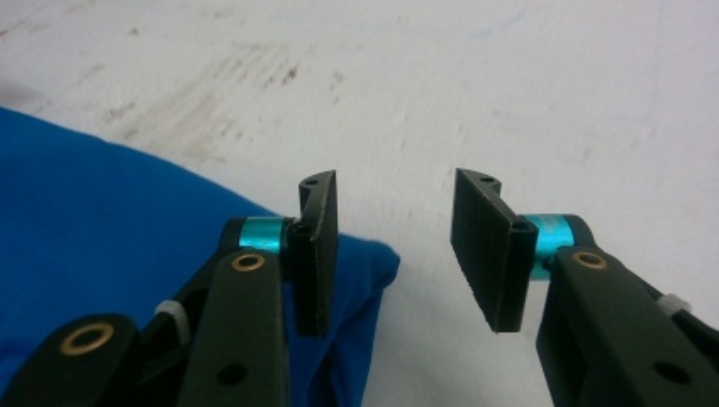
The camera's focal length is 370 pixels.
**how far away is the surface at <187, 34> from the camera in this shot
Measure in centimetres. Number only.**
28.8

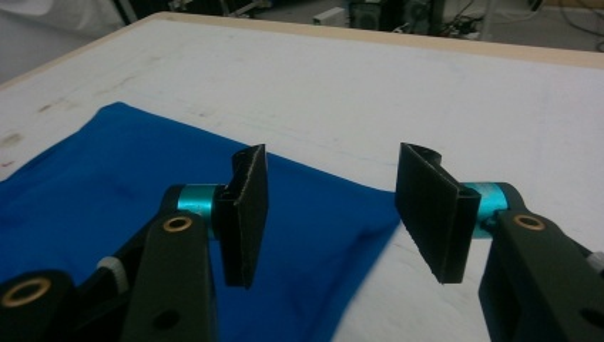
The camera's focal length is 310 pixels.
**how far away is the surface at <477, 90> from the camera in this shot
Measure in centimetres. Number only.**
29.4

